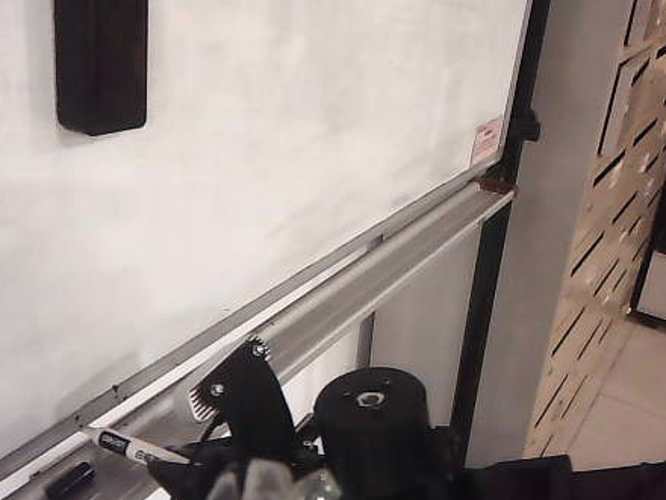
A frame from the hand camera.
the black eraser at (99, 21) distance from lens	39 centimeters
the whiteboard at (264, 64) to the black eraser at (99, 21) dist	19 centimeters
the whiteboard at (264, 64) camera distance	56 centimeters
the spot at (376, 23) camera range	70 centimeters
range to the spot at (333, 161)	72 centimeters
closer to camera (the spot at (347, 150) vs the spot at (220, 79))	the spot at (220, 79)
